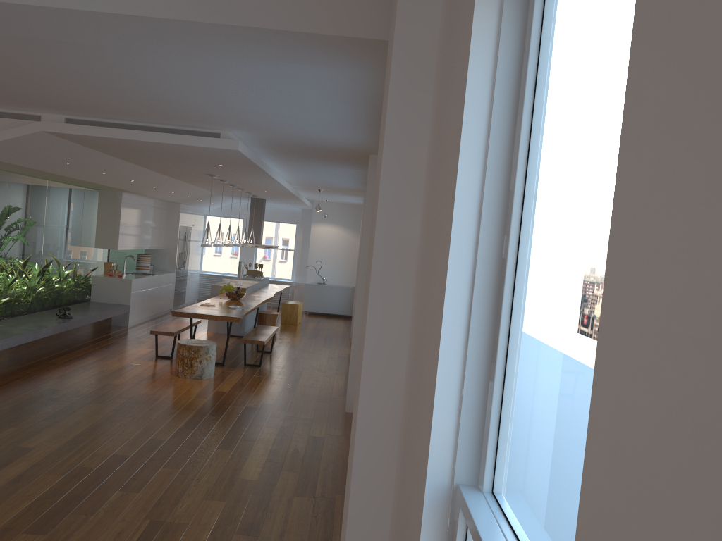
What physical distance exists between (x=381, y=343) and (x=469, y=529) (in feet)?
2.61

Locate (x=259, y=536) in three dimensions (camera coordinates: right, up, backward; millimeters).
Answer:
(-602, -1573, -3696)

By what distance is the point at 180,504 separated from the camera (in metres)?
4.02

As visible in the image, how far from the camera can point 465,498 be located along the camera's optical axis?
1117 millimetres

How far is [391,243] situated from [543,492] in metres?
1.01

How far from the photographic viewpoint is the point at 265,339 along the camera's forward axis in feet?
27.5

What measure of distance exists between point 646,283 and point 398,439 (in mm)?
1520

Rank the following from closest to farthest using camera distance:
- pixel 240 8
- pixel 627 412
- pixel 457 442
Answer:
1. pixel 627 412
2. pixel 457 442
3. pixel 240 8

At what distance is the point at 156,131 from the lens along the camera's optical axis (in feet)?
19.3

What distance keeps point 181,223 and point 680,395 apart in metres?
13.6

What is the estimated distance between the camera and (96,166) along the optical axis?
7.69 metres

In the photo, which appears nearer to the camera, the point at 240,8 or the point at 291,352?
the point at 240,8

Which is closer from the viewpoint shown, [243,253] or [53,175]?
[53,175]

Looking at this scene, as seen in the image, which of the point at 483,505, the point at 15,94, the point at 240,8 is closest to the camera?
the point at 483,505

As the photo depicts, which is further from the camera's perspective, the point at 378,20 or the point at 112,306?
the point at 112,306

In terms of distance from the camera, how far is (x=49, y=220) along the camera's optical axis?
352 inches

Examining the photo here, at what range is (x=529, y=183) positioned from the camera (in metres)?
1.10

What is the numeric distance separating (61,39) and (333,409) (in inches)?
181

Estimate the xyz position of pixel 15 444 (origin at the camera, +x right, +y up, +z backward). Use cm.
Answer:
(-264, -133, -478)

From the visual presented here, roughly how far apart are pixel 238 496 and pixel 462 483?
3.40 meters

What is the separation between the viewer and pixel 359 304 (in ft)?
21.4

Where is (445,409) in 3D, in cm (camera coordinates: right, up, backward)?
(16, -26, -119)

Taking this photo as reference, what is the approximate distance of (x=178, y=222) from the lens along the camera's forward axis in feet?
42.8
